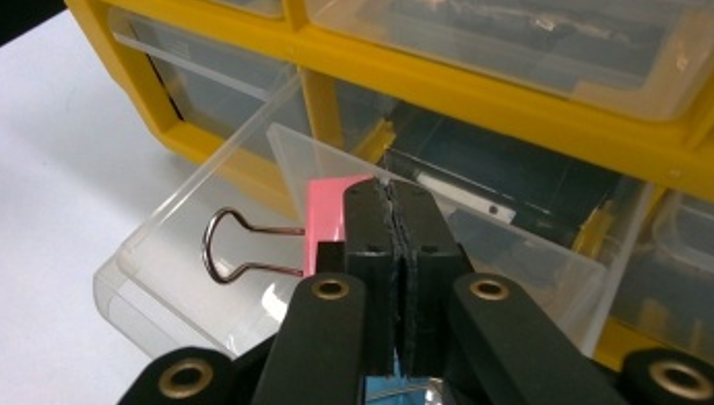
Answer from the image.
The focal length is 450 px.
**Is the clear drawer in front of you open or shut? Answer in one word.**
Open

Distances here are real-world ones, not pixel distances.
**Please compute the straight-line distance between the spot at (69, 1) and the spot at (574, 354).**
10.1 in.

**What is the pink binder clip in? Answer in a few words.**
A clear plastic drawer

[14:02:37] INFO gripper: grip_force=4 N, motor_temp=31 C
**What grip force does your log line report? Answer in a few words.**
4 N

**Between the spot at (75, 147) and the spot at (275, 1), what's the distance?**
9.3 in.

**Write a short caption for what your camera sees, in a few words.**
Gripper over a drawer of binder clips

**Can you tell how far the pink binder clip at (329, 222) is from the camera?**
4.5 in.

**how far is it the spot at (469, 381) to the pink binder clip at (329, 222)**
2.2 in.

